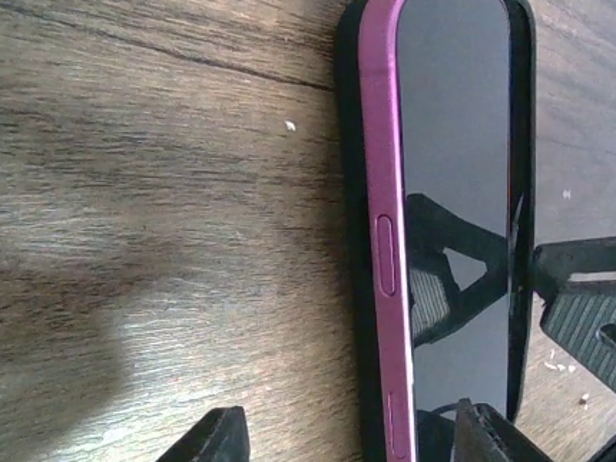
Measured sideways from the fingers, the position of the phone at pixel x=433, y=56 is 0.7 in to the right.
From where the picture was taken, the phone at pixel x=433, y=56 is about 5.0 in away.
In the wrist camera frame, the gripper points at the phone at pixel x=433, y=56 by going up.
